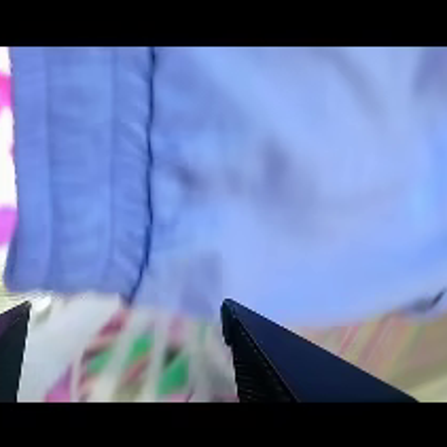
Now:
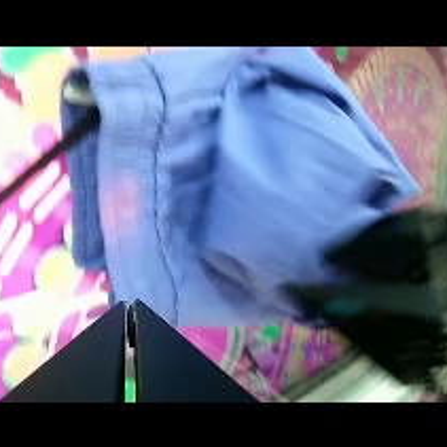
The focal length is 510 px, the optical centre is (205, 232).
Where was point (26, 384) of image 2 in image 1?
on the gripper
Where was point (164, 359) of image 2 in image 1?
on the gripper
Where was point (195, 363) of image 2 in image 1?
on the gripper
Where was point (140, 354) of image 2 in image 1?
on the gripper
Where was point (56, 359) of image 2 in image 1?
on the gripper
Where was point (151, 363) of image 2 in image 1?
on the gripper
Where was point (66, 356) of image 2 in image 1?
on the gripper
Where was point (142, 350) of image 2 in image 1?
on the gripper
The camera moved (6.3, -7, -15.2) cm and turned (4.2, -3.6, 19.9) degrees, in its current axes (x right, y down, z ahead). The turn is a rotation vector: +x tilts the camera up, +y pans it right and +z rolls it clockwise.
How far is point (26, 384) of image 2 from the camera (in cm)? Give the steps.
Match in image 1: it moves with the camera, so can't triangulate
Estimated depth ≈ 10.4 cm
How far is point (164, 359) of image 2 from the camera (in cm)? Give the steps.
Match in image 1: it moves with the camera, so can't triangulate
Estimated depth ≈ 11.8 cm
